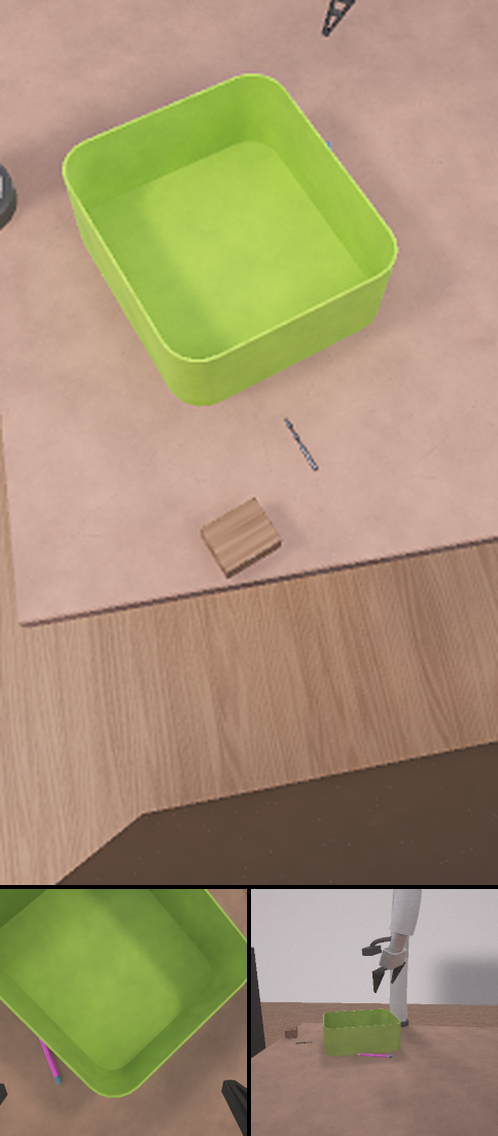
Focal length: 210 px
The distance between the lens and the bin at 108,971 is 294 mm.
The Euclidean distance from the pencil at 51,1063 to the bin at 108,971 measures 143 mm.
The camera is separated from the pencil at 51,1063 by 287 mm.
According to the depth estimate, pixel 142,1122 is 307 mm from the camera.
